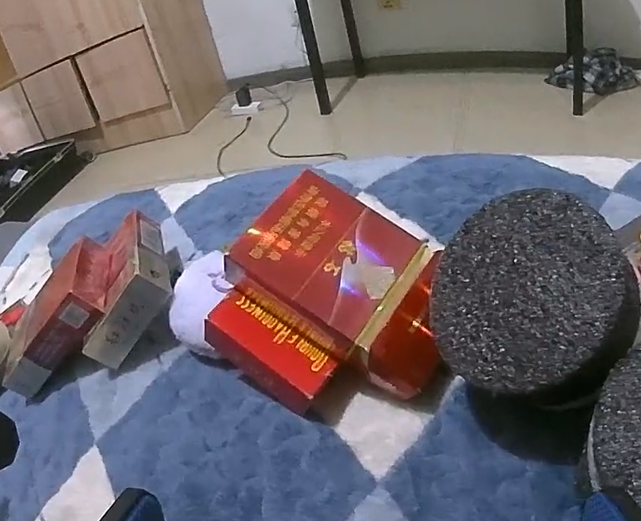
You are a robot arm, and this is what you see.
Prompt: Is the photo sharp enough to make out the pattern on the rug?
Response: Yes, clear enough

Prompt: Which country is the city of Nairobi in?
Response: Nairobi is in Kenya.

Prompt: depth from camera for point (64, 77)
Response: 1.87m

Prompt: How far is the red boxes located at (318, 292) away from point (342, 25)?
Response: 1.96m

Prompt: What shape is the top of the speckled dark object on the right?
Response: Round

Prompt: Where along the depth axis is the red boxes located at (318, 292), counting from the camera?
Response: 0.19m

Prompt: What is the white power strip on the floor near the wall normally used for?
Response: Plugging in electrical devices

